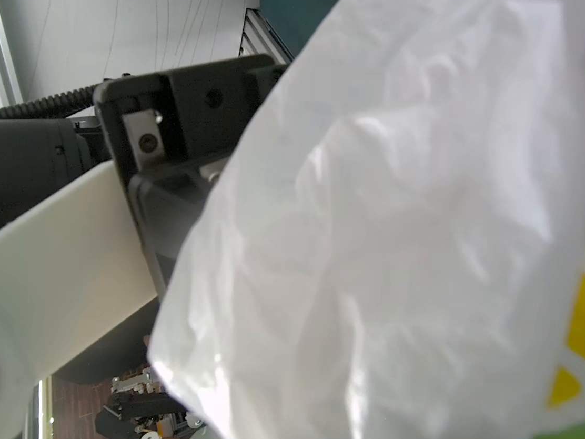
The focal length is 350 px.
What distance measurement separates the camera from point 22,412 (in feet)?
0.295

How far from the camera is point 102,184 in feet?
0.361

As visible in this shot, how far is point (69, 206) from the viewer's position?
0.105m

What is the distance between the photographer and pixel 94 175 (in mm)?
110

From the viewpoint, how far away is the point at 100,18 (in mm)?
573

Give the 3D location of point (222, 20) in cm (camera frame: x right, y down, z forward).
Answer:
(-13.4, -35.5, 65.1)

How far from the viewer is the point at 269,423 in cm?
7.2

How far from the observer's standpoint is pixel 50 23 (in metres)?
0.554

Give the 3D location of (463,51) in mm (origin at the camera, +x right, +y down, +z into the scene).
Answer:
(23, -21, 46)

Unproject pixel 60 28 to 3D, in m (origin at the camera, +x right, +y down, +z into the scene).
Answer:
(-0.384, -0.295, 0.563)

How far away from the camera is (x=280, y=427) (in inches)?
2.84

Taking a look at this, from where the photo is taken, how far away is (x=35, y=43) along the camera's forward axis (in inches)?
22.28
